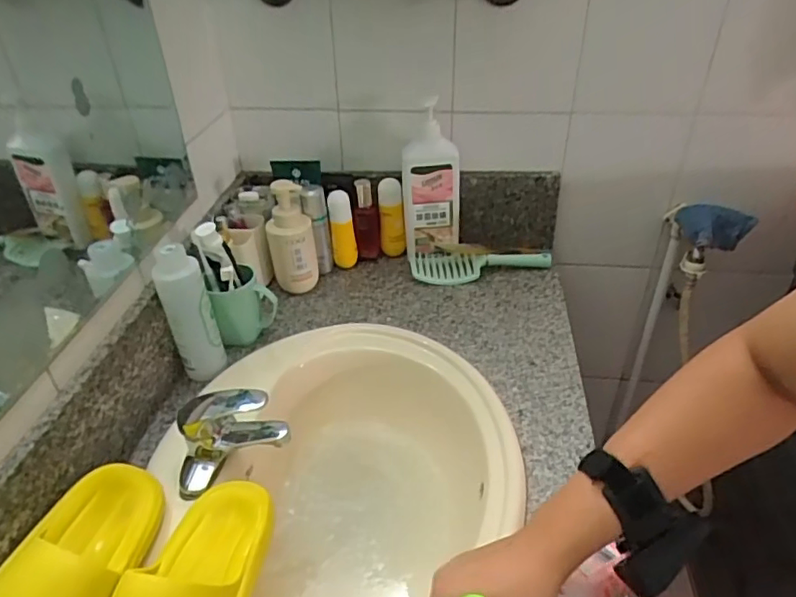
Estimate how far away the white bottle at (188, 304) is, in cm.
79.7
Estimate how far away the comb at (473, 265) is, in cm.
101.4
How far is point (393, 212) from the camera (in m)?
1.039
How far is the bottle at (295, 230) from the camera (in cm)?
96.1
